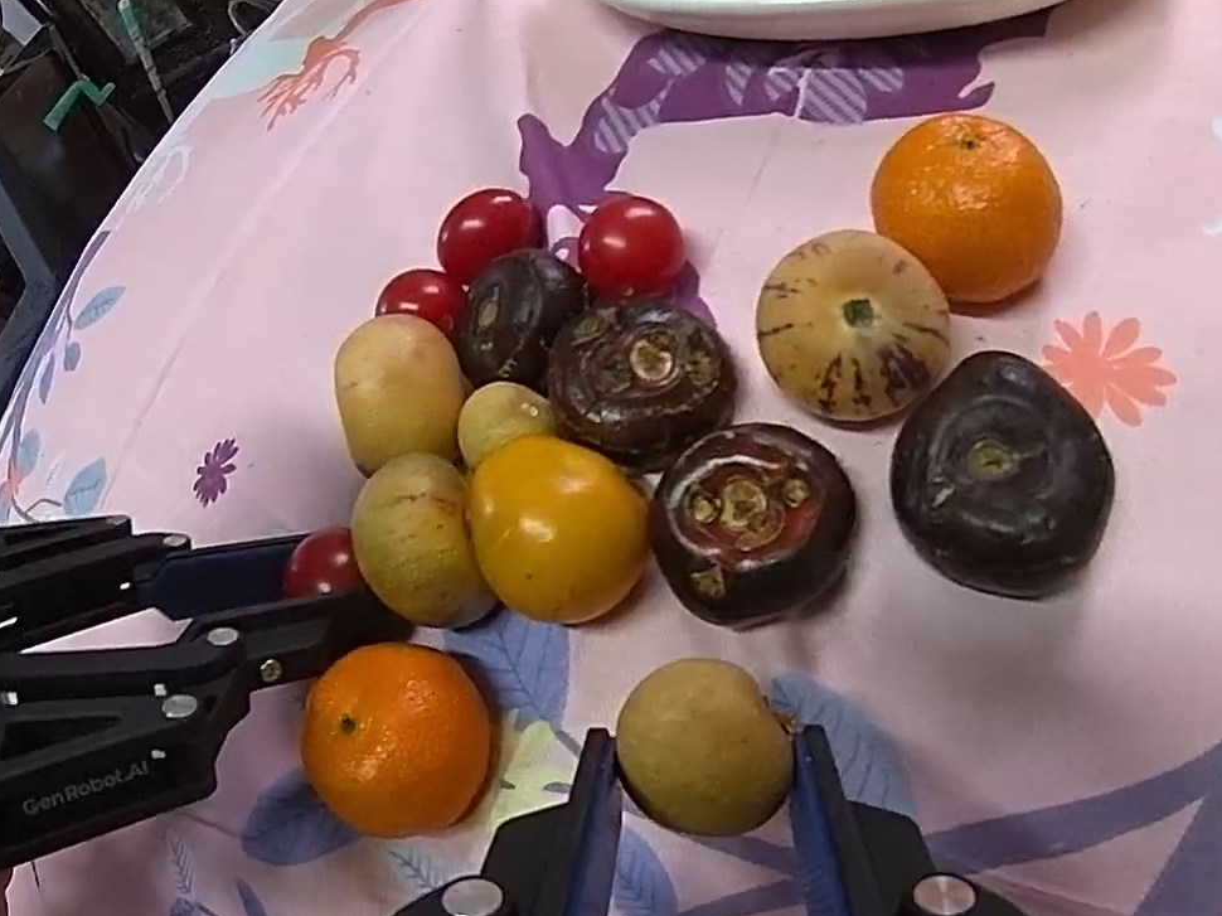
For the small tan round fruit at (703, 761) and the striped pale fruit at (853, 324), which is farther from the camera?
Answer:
The striped pale fruit.
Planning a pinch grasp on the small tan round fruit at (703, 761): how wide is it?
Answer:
0.027 meters.
